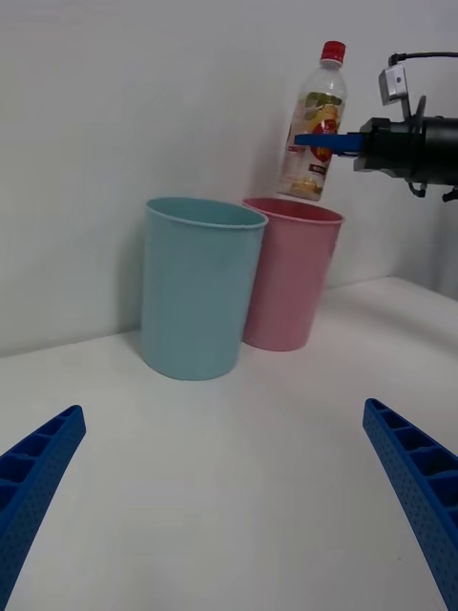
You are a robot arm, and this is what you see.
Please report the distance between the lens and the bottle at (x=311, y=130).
0.495 metres
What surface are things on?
A plain white surface
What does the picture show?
A robot gripper holds a red-capped plastic bottle above a pink bin, which stands beside a light blue bin against a white wall.
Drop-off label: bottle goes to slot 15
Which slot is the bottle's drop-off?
The bottle goes to slot 15.
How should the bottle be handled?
Grip it firmly around the body without squeezing too hard, and keep it upright.
